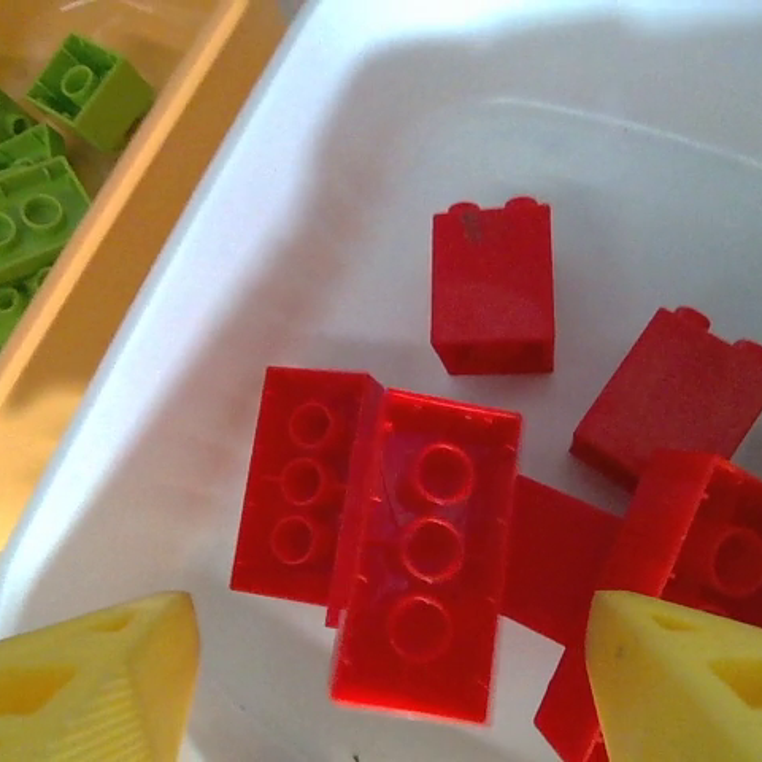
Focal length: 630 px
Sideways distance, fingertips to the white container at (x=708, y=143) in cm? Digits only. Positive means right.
9.4
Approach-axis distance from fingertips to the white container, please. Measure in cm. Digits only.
12.7
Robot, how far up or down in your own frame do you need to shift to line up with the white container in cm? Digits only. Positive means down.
-5.8
